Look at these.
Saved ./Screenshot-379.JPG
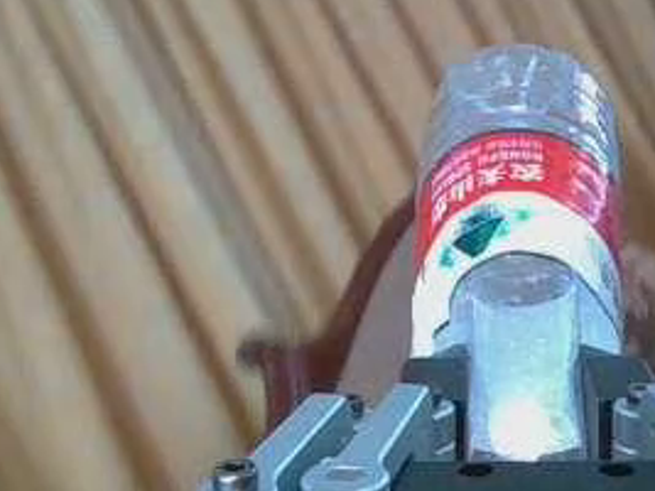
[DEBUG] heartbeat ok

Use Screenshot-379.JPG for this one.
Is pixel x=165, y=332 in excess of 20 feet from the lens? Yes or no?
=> no
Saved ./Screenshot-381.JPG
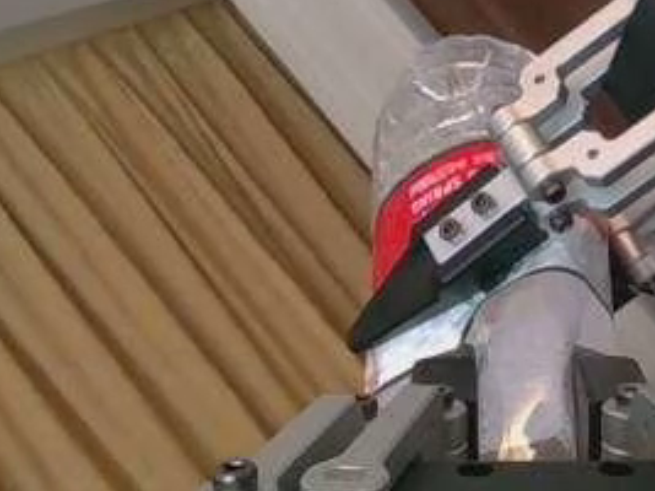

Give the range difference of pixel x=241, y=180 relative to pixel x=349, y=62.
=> Around 1.5 feet, I think.
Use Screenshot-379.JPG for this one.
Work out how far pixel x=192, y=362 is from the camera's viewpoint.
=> Approximately 7.4 feet.
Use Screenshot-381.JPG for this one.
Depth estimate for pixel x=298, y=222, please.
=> The camera is 9.7 feet from pixel x=298, y=222.
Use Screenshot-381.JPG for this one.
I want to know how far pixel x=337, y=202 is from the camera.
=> 9.9 feet from the camera.
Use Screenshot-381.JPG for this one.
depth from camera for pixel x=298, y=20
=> 8.3 feet from the camera.
